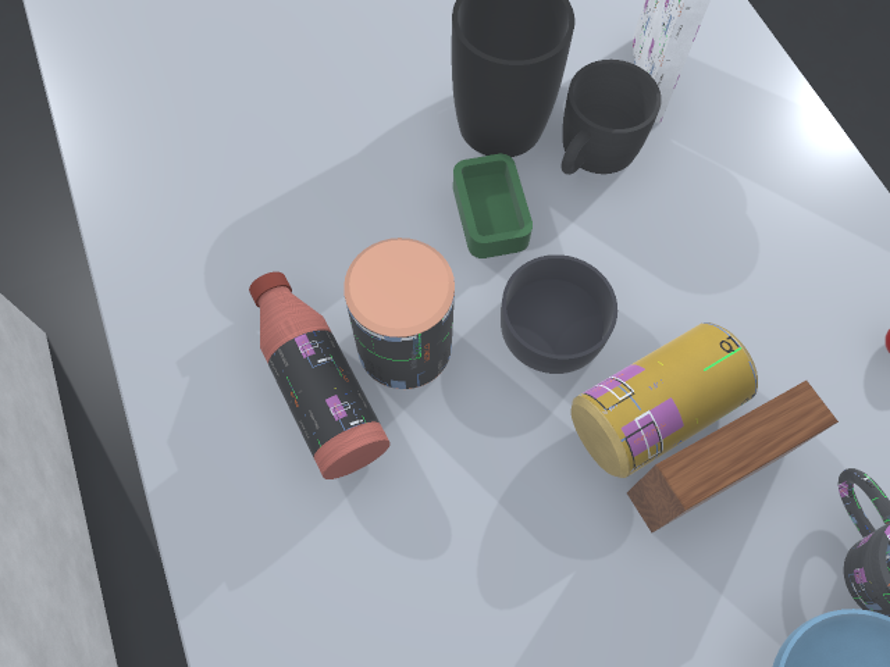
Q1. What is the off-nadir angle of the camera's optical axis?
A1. 24 deg.

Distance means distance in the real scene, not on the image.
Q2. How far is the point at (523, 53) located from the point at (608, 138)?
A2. 11.4cm.

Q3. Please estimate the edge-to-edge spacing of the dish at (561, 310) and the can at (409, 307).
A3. 3.9cm.

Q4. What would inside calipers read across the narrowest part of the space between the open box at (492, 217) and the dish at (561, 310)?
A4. 2.7cm.

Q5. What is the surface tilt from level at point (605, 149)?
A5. 88 deg.

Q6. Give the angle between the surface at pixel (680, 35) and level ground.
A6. 90 deg.

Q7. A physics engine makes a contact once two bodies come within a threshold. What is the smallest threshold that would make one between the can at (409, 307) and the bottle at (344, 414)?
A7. 1.1cm.

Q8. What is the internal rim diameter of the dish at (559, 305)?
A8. 8.2cm.

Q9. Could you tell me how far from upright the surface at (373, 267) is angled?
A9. 90 deg.

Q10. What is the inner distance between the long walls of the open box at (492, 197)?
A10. 3.9cm.

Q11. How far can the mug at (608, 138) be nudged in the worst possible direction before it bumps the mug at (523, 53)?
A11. 0.7cm.

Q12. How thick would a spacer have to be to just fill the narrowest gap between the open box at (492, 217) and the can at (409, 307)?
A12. 6.2cm.

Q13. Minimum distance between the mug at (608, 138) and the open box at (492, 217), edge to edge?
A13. 3.6cm.

